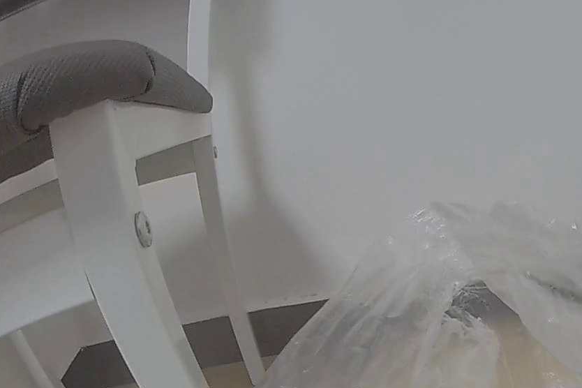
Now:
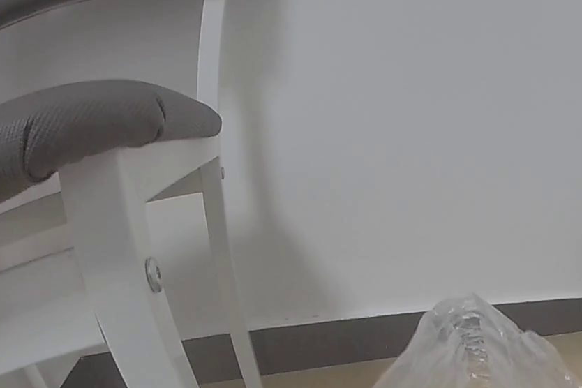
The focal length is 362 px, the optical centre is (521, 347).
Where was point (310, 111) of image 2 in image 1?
[301, 88]
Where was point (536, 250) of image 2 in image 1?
[533, 222]
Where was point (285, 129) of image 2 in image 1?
[277, 107]
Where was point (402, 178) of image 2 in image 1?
[396, 151]
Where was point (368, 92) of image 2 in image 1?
[359, 66]
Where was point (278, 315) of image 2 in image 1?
[277, 295]
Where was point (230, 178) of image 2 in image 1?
[223, 158]
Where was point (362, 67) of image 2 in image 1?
[352, 42]
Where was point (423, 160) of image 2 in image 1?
[416, 132]
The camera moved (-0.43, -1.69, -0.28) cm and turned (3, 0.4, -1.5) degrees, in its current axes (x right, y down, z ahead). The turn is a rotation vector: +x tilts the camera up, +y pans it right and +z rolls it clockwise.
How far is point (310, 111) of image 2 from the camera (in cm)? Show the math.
Same point in image 1: (301, 88)
Lens distortion: too large to triangulate
Estimated depth ≈ 39.2 cm
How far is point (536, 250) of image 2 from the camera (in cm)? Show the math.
Same point in image 1: (533, 222)
Lens distortion: small
Without the rotation = (533, 222) rotated by (-3, -0.4, 1.5) degrees = (533, 243)
Disparity in y = 243 − 250 = -7 px, too small to triangulate
Estimated depth ≈ 68.3 cm
